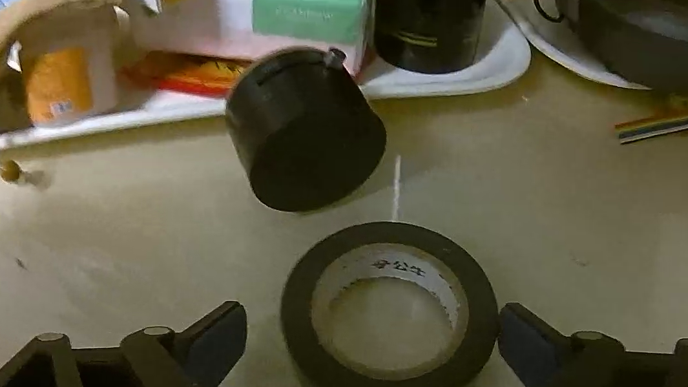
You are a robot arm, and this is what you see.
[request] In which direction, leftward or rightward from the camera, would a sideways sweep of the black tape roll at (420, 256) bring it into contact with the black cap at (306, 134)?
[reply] leftward
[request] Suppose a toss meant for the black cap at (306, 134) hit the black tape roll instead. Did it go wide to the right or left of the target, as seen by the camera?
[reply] right
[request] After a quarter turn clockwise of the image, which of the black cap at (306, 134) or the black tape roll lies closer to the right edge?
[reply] the black cap
